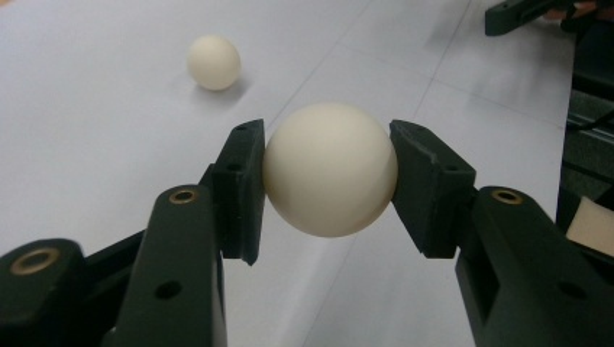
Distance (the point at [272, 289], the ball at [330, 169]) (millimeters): 120
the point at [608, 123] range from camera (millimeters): 1196
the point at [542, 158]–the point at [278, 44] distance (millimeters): 235
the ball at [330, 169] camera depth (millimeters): 75
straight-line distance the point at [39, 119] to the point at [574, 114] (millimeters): 1604
